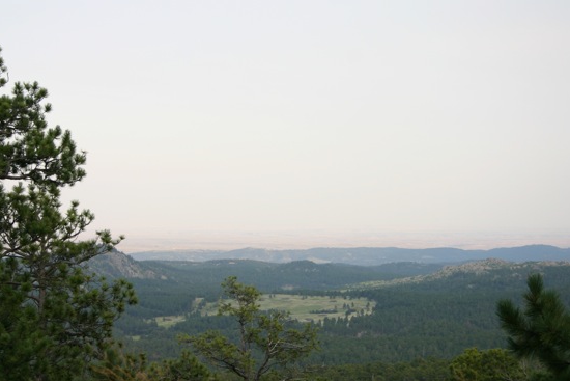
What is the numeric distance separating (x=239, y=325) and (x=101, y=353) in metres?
11.2

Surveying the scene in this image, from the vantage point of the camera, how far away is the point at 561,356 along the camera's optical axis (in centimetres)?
740

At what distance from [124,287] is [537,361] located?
37.2 feet

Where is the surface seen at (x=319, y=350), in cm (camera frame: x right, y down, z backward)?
(174, 804, -2168)

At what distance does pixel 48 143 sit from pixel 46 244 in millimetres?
2832

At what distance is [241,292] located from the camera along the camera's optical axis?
22.0 m

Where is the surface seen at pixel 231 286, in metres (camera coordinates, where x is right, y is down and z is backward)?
(-2.77, 4.94, -22.20)

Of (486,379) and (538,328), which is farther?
(486,379)

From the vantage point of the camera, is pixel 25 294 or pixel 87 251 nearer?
pixel 25 294

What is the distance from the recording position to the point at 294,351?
72.6ft

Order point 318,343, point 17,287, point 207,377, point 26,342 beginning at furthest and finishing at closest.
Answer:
point 318,343
point 207,377
point 17,287
point 26,342

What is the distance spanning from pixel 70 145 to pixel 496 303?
1208cm

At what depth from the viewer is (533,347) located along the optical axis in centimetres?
762

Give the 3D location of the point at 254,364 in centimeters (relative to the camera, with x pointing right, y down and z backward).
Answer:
(-148, 839, -2069)

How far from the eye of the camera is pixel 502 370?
30.7 metres

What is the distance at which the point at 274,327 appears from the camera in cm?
2190

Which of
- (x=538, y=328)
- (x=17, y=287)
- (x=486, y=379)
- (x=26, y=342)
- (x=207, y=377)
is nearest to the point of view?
(x=538, y=328)

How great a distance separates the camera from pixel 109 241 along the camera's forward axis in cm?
1304

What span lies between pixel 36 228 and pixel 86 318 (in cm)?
310

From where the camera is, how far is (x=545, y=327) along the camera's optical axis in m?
7.33

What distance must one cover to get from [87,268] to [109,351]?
372 centimetres

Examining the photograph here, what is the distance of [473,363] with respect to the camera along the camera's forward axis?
30.8 m

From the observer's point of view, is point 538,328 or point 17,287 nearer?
point 538,328
